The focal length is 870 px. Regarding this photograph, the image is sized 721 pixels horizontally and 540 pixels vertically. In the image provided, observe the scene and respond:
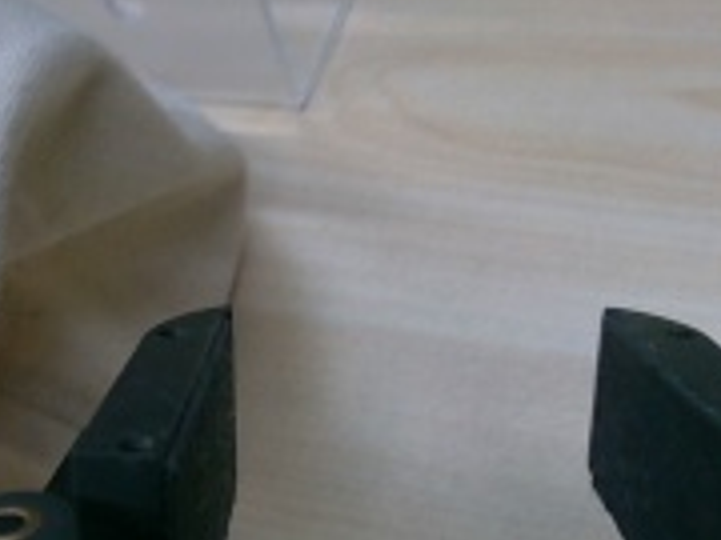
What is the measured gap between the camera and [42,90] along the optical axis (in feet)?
0.363

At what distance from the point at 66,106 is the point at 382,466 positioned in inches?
3.33

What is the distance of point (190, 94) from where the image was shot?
0.224m

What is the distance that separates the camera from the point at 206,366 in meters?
0.086

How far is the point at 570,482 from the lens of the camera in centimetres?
15.1

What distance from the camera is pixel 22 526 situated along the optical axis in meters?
0.065

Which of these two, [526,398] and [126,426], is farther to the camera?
[526,398]

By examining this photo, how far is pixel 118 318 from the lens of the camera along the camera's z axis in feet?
0.457

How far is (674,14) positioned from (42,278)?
0.515 ft

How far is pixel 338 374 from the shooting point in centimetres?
17.2

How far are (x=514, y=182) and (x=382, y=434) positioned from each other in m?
0.064

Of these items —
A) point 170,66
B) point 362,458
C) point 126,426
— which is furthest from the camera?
point 170,66

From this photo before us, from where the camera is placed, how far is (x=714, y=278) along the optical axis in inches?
6.61

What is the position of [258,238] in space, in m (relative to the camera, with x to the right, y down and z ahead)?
(-0.023, -0.007, 0.196)

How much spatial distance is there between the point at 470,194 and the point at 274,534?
0.273ft

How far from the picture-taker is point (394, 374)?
17.0cm

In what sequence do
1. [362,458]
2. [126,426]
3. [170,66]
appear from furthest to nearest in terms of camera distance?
[170,66], [362,458], [126,426]

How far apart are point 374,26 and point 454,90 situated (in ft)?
0.108

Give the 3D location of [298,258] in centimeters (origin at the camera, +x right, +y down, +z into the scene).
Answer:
(-1.4, -0.2, 19.1)

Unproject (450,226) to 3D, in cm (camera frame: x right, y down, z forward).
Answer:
(1.9, -0.9, 18.7)

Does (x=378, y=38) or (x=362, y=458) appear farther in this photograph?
(x=378, y=38)

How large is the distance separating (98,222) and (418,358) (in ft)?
0.225

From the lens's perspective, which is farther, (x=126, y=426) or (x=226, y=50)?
(x=226, y=50)
